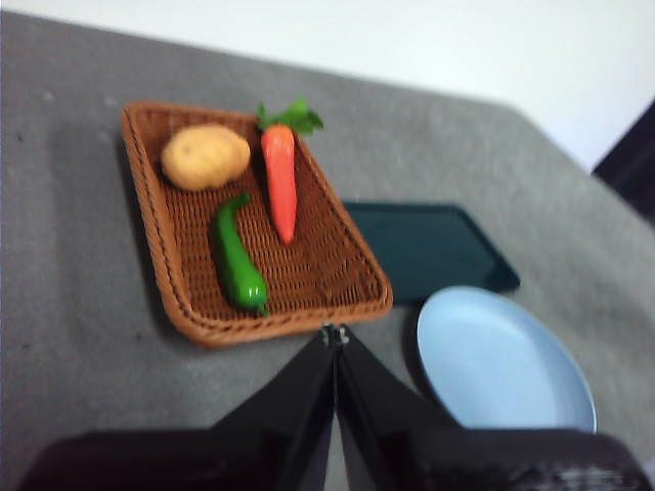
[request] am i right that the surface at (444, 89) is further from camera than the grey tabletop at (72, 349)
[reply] Yes
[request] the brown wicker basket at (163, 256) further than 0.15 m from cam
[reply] Yes
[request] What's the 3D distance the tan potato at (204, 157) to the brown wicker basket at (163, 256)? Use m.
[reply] Around 0.141 m
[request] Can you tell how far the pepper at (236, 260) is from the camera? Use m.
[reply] Around 0.400 m
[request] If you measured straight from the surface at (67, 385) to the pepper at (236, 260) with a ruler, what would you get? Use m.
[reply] Around 0.152 m
